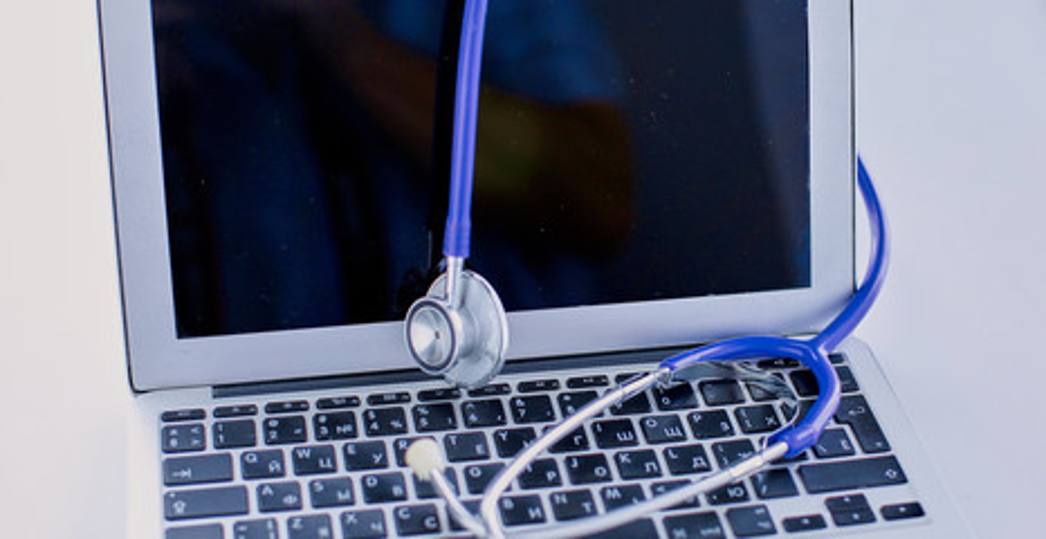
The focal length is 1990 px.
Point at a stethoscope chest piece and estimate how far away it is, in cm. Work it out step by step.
Position in the image: (459, 331)
Edge pixels: (445, 275), (470, 387)
Size in the image = sqrt((470 - 445)^2 + (387 - 275)^2) = 115 px
Real size ≈ 4.5 cm
Depth = focal length * real size / size in the image = 1990 * 4.5 / 115 = 77.9 cm
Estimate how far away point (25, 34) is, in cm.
85.7
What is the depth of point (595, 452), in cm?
76.7
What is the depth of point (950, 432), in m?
0.82
